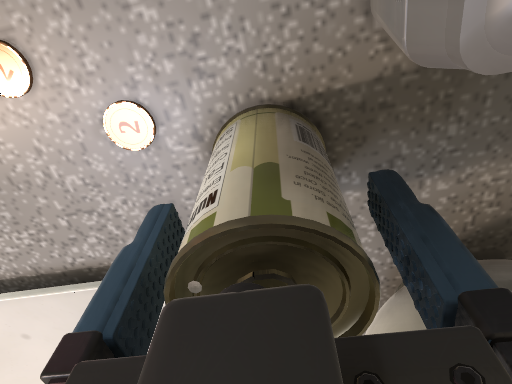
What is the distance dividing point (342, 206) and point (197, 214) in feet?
0.136

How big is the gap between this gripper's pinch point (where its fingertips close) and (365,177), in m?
0.063

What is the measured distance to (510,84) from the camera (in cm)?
13.6

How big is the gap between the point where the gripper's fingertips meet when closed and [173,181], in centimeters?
6.4

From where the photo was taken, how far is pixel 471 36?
0.193 feet

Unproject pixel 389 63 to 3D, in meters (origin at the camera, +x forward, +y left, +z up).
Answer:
(0.133, -0.057, 0.055)

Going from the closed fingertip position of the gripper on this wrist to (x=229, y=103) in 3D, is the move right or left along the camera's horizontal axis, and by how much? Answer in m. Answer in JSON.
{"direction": "left", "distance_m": 0.018}

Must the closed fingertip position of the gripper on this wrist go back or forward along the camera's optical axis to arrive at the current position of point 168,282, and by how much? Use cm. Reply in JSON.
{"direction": "back", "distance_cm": 4.9}

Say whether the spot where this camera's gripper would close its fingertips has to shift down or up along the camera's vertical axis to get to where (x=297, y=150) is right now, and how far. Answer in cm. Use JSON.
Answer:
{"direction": "up", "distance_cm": 1.9}

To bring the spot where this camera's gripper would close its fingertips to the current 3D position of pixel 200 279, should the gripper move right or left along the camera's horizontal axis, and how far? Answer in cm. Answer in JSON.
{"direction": "left", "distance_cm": 2.0}

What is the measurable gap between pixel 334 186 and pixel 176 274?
54 millimetres

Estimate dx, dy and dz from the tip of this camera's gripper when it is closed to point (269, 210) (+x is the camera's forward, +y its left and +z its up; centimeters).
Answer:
(-5.5, 0.3, 0.1)

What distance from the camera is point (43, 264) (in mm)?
202

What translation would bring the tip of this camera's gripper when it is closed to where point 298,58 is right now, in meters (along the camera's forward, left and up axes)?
(0.005, -0.012, 0.062)

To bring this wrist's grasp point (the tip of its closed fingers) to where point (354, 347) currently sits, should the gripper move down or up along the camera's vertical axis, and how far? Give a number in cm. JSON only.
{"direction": "down", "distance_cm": 2.2}

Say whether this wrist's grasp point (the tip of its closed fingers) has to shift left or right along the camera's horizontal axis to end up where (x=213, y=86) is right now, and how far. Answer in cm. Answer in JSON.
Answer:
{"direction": "left", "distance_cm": 2.5}

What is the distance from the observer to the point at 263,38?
0.425ft

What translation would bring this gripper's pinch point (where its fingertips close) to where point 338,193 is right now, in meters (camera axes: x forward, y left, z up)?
(-0.031, -0.020, 0.005)

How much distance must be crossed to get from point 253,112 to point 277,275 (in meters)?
0.082

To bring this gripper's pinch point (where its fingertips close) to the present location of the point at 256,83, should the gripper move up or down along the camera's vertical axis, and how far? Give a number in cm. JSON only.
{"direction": "up", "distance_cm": 5.4}
